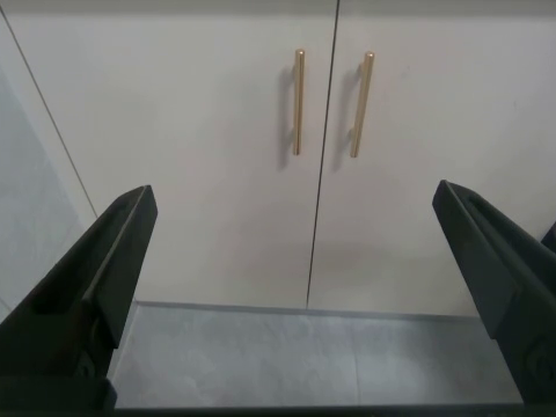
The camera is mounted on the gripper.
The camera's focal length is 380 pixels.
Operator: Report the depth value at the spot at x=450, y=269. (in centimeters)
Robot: 79.1 cm
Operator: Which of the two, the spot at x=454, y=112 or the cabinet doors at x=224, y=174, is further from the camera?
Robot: the cabinet doors at x=224, y=174
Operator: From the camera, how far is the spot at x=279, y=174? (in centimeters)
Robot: 62.5 cm
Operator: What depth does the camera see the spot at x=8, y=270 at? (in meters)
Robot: 0.521 m
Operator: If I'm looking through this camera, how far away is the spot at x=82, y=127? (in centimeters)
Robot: 56.7 cm
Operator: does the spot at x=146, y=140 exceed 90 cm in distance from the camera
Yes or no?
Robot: no
